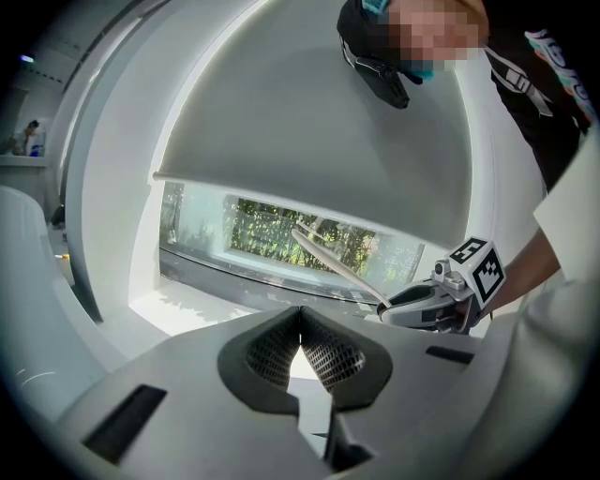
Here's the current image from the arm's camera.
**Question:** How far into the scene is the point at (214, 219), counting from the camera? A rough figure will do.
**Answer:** 577 millimetres

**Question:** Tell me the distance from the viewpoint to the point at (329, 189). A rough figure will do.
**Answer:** 235 millimetres

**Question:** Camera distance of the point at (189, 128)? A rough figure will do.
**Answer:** 218 millimetres

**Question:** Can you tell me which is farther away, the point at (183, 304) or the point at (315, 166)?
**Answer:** the point at (183, 304)

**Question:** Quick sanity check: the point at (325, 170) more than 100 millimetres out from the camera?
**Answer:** yes

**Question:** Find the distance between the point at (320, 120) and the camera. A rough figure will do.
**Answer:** 221 millimetres

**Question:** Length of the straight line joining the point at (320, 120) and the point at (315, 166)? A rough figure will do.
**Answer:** 99 millimetres

